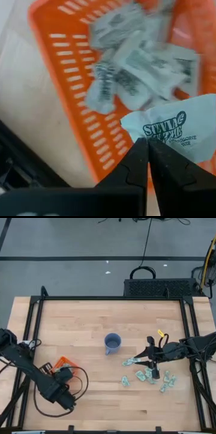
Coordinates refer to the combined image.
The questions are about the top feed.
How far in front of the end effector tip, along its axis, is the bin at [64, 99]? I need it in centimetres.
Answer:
4.5
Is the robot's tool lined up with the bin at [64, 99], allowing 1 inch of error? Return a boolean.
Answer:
False
